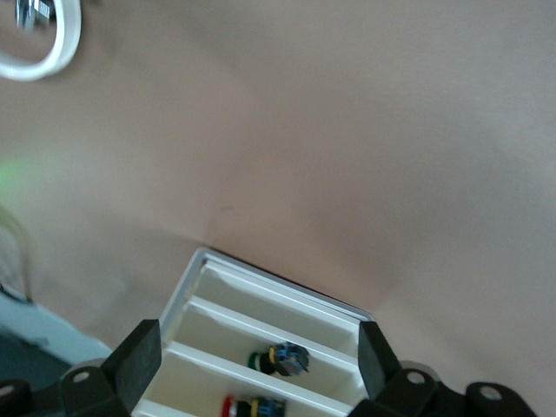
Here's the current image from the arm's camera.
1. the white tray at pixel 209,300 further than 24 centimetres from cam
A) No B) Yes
B
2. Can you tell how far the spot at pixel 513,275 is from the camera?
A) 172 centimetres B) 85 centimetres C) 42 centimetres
C
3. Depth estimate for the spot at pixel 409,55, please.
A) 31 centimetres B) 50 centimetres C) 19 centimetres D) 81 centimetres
A
